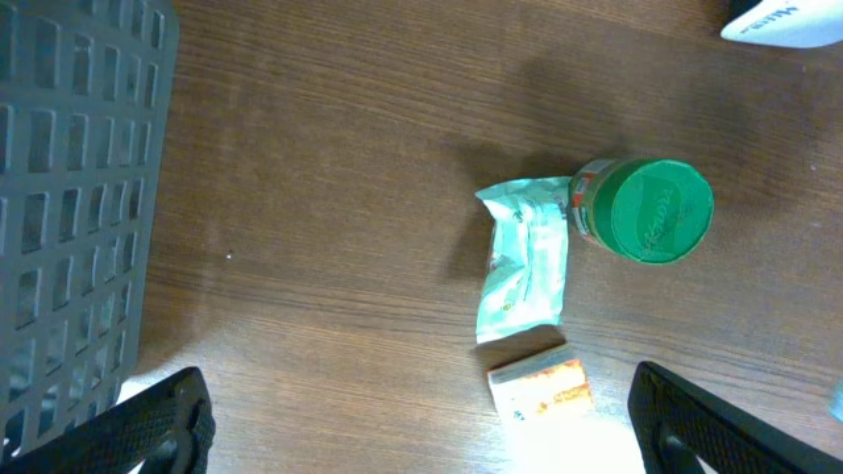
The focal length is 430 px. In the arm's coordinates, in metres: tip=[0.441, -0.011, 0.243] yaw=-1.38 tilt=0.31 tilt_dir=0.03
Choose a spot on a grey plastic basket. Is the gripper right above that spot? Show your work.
Grey plastic basket: at (86, 48)
Where the gripper would land: (406, 233)
Error right in the image ≈ -0.163 m
Error up in the image ≈ 0.110 m
Image right, in the arm's axes = (cos(yaw), sin(yaw)) = (cos(-1.38), sin(-1.38)) = (0.190, -0.982)
Image up, in the arm's axes = (-sin(yaw), cos(yaw)) = (0.982, 0.190)
Move = error right × image right + error up × image up = -0.163 × (0.190, -0.982) + 0.110 × (0.982, 0.190) = (0.077, 0.181) m
New position = tip + move = (0.441, -0.011) + (0.077, 0.181) = (0.518, 0.170) m
Length of the move = √(0.077² + 0.181²) = 0.197 m
Lined up (within 0.02 m)? 0.197 ≥ 0.02, so no
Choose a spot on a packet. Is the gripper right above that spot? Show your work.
Packet: at (524, 203)
Where the gripper would land: (406, 233)
Error right in the image ≈ 0.081 m
Error up in the image ≈ 0.028 m
Image right, in the arm's axes = (cos(yaw), sin(yaw)) = (cos(-1.38), sin(-1.38)) = (0.190, -0.982)
Image up, in the arm's axes = (-sin(yaw), cos(yaw)) = (0.982, 0.190)
Move = error right × image right + error up × image up = 0.081 × (0.190, -0.982) + 0.028 × (0.982, 0.190) = (0.043, -0.074) m
New position = tip + move = (0.441, -0.011) + (0.043, -0.074) = (0.484, -0.085) m
Length of the move = √(0.043² + (-0.074)²) = 0.086 m
Lined up (within 0.02 m)? 0.086 ≥ 0.02, so no
